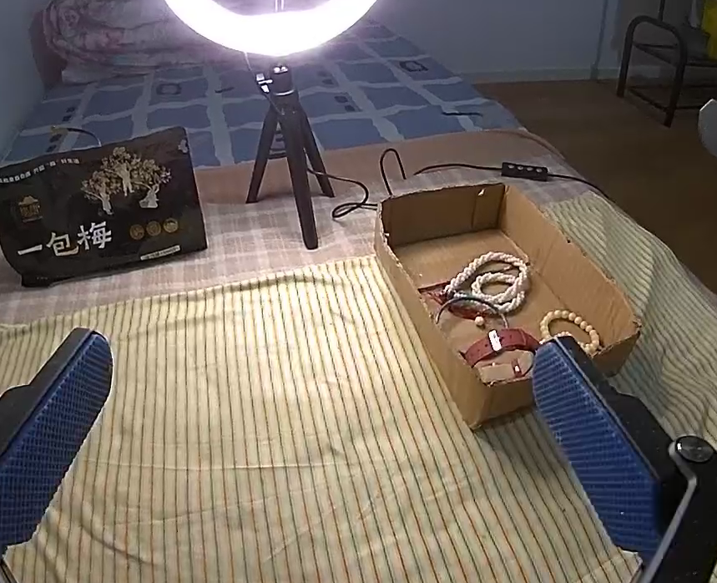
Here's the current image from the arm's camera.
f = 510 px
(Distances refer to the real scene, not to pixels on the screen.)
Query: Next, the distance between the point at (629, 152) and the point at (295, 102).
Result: 140.0 centimeters
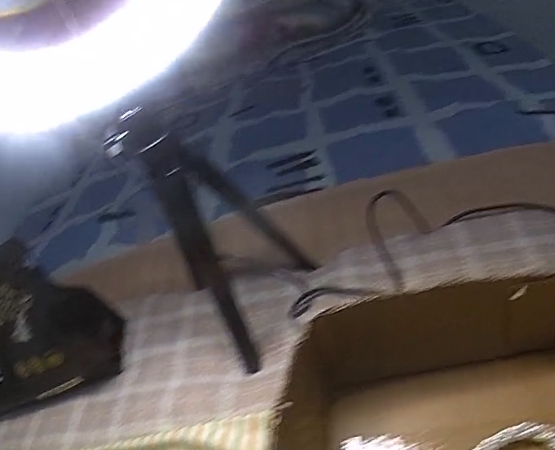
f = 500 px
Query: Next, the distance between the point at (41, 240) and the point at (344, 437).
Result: 67.0 centimeters
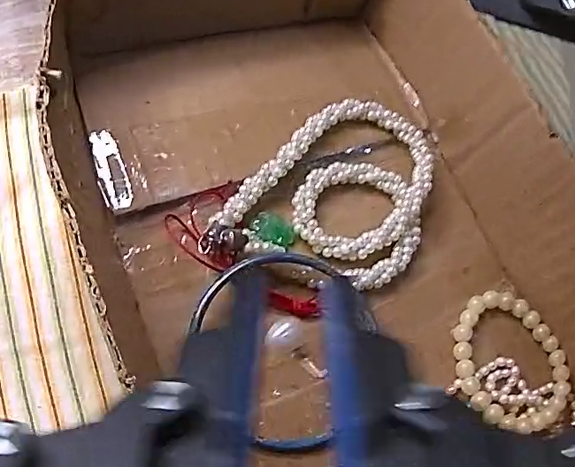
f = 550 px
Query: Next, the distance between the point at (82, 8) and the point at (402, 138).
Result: 14.9 centimeters
